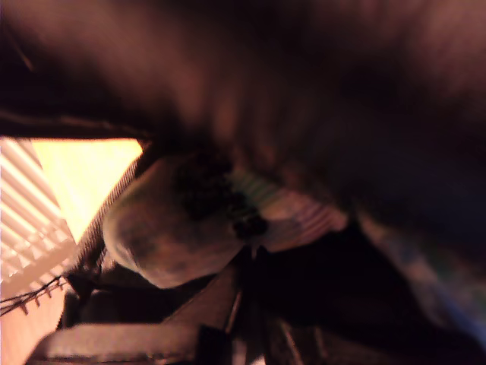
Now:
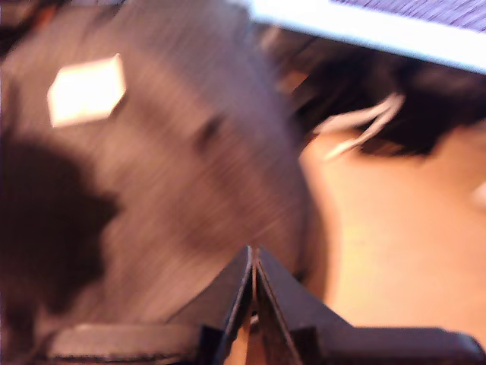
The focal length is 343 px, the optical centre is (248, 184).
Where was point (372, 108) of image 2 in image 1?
out of view
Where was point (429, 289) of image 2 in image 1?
out of view
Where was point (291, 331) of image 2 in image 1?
on the gripper
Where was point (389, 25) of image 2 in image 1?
out of view
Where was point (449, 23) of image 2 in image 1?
out of view
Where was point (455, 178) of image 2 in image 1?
out of view
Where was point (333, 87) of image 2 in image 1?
out of view
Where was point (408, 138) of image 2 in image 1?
out of view
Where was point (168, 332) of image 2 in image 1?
on the gripper
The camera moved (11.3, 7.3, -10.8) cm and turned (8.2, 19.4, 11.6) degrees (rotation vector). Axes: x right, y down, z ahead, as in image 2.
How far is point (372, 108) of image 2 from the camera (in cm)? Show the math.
Same point in image 1: out of view, so can't triangulate
Depth by eye ≈ 52.8 cm
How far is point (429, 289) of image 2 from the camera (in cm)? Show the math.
Same point in image 1: out of view, so can't triangulate
Depth by eye ≈ 34.9 cm
